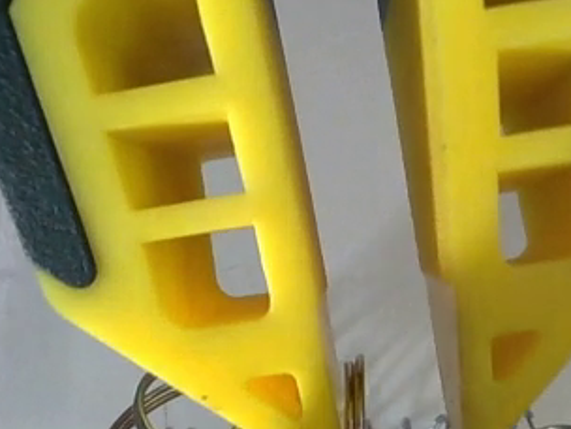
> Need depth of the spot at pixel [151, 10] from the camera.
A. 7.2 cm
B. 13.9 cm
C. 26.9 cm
A.
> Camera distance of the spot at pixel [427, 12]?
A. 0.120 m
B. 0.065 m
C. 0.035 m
B.
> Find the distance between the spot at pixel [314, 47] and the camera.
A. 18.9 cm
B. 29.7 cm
B.
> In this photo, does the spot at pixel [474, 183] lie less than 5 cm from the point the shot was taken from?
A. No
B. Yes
A.
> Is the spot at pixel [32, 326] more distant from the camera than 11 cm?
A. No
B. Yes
B.
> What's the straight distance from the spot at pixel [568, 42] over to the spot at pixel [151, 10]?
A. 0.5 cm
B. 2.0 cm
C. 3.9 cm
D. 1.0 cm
C.
